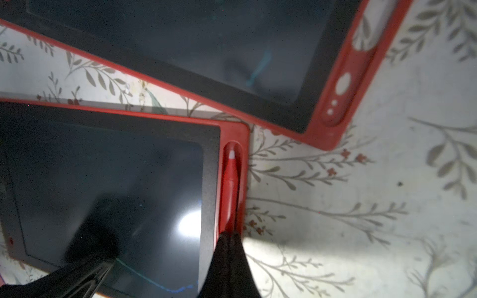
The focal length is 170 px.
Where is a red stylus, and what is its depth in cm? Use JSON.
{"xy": [229, 198], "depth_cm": 9.1}
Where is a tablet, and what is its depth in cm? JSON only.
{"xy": [116, 172], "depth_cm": 11.1}
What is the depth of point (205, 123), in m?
0.09
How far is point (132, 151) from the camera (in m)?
0.10
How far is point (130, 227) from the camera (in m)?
0.12
